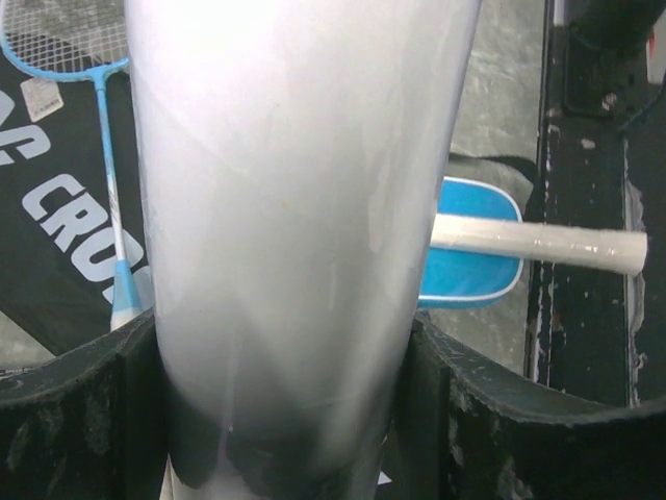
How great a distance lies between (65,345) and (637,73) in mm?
546

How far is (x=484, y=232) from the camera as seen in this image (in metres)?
0.33

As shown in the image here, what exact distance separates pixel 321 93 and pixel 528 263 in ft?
1.11

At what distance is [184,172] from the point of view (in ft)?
0.23

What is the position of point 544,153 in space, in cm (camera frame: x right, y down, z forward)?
(18.5, -8.4, 40.2)

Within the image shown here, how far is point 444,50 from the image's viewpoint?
6.8cm

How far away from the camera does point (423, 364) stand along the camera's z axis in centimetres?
10.1

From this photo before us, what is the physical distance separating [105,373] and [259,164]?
0.05 metres

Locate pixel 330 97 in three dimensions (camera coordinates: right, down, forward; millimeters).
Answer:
(0, -21, 63)

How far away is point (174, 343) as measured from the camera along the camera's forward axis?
0.296 ft

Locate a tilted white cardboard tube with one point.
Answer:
(293, 157)

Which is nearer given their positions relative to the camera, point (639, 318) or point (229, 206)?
point (229, 206)

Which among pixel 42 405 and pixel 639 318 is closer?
pixel 42 405

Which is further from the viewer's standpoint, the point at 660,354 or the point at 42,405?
the point at 660,354

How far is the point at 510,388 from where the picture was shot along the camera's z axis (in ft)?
0.25

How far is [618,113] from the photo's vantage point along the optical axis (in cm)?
41.0

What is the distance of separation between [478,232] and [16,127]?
43.3 cm

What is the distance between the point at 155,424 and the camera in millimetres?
107
